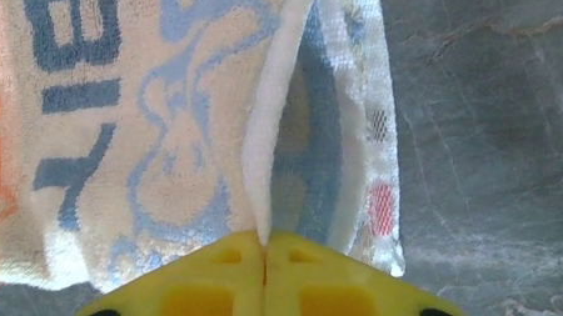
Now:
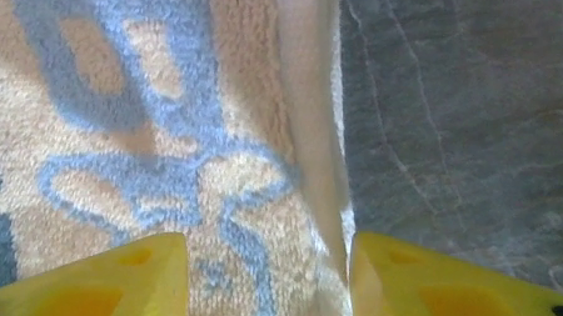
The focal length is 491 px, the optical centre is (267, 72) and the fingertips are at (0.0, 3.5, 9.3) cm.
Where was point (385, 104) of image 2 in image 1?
[429, 177]
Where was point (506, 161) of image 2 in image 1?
[513, 219]
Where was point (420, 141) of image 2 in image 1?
[454, 203]
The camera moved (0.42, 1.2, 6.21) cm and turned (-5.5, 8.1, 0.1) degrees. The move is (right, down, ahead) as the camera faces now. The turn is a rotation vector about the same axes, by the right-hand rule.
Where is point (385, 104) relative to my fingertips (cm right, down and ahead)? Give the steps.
Match in image 1: (429, 177)
Lens distortion: small
Corrected for the turn = (429, 177) rotated by (5.5, -8.1, -0.1) degrees = (353, 125)
Shift in x = 353 − 385 = -32 px
Pixels from centre = 353 − 267 = 86 px
Depth = (focal length × move right − pixels from centre × move ahead) / shift = (491 × 0.42 − 86 × 6.21) / (-32) = (206.22 − 534.06) / (-32) = -327.84 / (-32) = 10.2 cm
Right of the camera = (x − centre x) × depth / focal length = (385 − 267) × 10.2 / 491 = 2.5 cm
Down from the camera = (y − centre y) × depth / focal length = (104 − 72) × 10.2 / 491 = 0.7 cm
Offset = (right, down, depth) − fingertips = (2.5, 0.7, 10.2) − (0.0, 3.5, 9.3) = (2.5, -2.8, 0.9) cm
Is that point where the fingertips would close? no
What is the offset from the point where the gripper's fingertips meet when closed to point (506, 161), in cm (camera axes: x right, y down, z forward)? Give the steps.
Match in image 1: (513, 219)
Lens distortion: small
Corrected for the turn = (513, 219) rotated by (5.5, -8.1, -0.1) degrees = (427, 162)
Shift in x = 427 − 506 = -79 px
Pixels from centre = 427 − 267 = 160 px
Depth = (focal length × move right − pixels from centre × move ahead) / shift = (491 × 0.42 − 160 × 6.21) / (-79) = (206.22 − 993.6) / (-79) = -787.38 / (-79) = 10.0 cm
Right of the camera = (x − centre x) × depth / focal length = (506 − 267) × 10.0 / 491 = 4.9 cm
Down from the camera = (y − centre y) × depth / focal length = (161 − 72) × 10.0 / 491 = 1.8 cm
Offset = (right, down, depth) − fingertips = (4.9, 1.8, 10.0) − (0.0, 3.5, 9.3) = (4.9, -1.7, 0.7) cm
Is that point where the fingertips would close? maybe
